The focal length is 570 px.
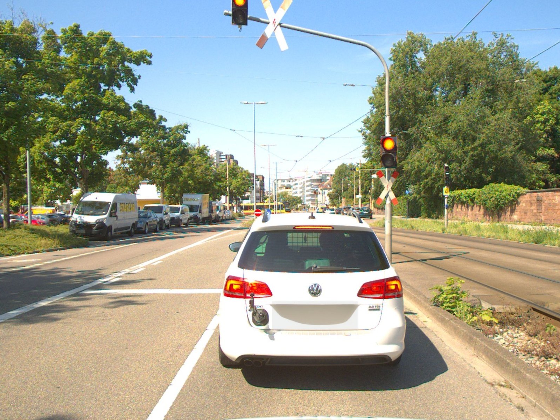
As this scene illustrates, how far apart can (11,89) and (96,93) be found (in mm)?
10982

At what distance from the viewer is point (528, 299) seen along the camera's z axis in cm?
825

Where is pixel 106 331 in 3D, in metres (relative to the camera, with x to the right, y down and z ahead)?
(-2.17, 1.44, 7.16)

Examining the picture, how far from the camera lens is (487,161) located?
50.5m

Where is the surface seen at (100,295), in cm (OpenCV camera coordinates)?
(-310, 141, 990)

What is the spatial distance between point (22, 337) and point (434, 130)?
50478 mm

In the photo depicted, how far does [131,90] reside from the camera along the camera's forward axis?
119 ft

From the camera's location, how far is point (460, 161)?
50.8m

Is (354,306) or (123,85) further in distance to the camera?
(123,85)

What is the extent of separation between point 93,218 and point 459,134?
33.3 m

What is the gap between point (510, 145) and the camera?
163ft

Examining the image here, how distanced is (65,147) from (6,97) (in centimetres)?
927

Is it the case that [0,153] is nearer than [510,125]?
Yes

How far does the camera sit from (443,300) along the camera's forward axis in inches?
315

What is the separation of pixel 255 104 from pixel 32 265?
1366 inches

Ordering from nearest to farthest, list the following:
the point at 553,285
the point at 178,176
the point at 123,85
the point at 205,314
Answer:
the point at 205,314 < the point at 553,285 < the point at 123,85 < the point at 178,176

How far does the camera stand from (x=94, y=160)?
3389cm

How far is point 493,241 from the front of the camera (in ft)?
70.1

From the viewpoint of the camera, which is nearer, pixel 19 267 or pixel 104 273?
pixel 104 273

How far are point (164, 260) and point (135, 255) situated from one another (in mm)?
2516

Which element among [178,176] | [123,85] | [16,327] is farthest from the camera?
[178,176]

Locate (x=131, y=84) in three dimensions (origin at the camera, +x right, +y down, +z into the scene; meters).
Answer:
(-9.24, -7.47, 35.51)

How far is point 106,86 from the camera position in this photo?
35.5 meters
